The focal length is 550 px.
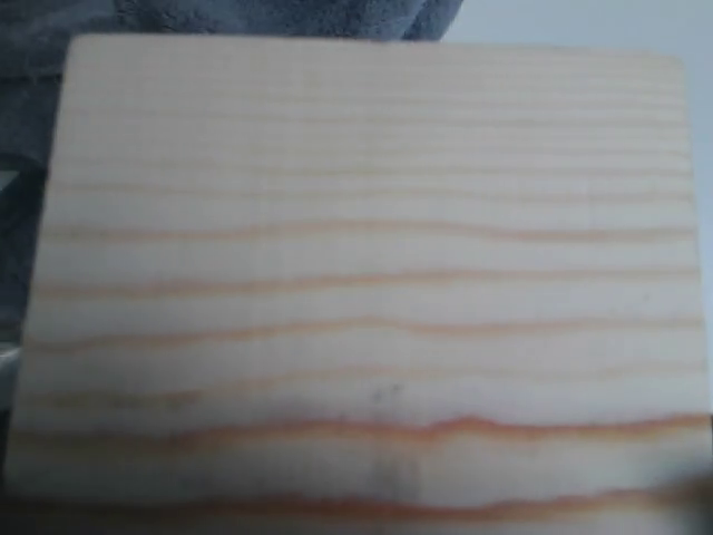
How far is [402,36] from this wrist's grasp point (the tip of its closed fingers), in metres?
0.171

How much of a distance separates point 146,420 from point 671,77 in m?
0.074

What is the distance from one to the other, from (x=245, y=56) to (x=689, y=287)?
0.059 m

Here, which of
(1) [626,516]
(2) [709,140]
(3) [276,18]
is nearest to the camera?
(1) [626,516]

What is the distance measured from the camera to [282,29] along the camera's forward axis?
0.233 meters

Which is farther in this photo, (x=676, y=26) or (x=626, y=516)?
(x=676, y=26)

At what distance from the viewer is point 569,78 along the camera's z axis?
6.9 centimetres

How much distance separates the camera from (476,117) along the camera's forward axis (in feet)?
0.219

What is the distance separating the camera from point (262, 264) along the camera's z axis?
2.38 inches

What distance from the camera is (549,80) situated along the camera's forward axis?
69mm

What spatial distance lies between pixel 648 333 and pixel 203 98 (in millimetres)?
58

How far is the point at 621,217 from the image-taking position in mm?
64

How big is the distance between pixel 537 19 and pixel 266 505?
286mm

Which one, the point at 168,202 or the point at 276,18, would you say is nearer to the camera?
the point at 168,202

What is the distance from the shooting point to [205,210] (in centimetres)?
6.2

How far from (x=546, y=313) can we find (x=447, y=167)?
0.020 m

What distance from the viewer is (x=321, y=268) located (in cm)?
6.0

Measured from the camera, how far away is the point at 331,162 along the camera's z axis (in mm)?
64

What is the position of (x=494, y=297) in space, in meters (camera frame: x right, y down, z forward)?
(0.015, 0.006, 0.060)

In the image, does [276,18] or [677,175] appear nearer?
[677,175]

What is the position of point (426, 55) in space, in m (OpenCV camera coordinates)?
(0.009, -0.024, 0.070)

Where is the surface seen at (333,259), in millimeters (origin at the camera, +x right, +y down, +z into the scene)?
(-2, 2, 61)

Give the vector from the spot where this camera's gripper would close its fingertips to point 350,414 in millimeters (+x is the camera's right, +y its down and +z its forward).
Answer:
(-2, -17, -65)

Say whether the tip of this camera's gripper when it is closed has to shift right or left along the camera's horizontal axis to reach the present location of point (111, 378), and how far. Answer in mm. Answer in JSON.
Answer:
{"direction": "left", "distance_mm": 27}

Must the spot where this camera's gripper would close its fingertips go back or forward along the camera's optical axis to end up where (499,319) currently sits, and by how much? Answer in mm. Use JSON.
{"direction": "back", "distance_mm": 61}

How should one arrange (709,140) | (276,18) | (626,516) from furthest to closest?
(709,140) → (276,18) → (626,516)
